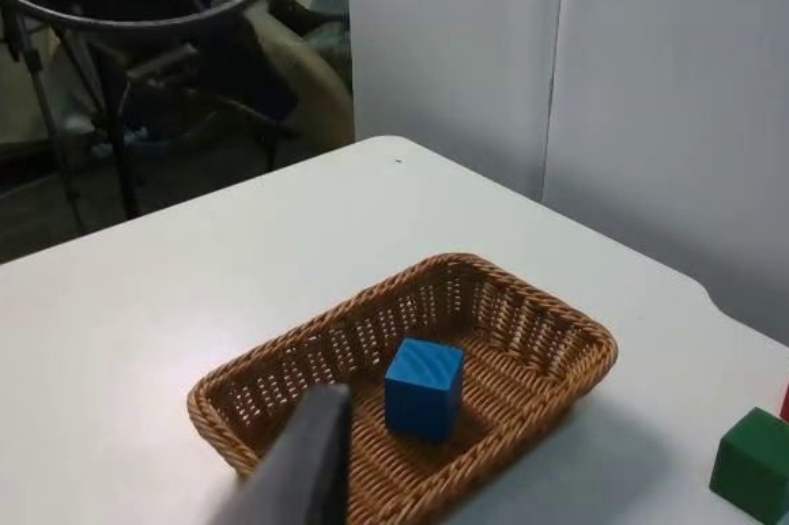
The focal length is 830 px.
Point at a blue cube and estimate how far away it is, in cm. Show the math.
Location: (422, 388)
Edges: (413, 436), (433, 343)
Size in pixels = √((433 − 413)² + (436 − 343)²) = 95 px
True size ≈ 7.1 cm
Distance = focal length × true size ÷ size in pixels = 830 × 7.1 ÷ 95 = 62.0 cm
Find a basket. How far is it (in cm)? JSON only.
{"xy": [577, 342], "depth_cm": 66.5}
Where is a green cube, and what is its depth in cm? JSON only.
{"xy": [762, 464], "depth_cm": 55.9}
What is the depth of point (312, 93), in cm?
213.3
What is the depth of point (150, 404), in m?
0.68
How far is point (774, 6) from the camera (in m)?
0.73
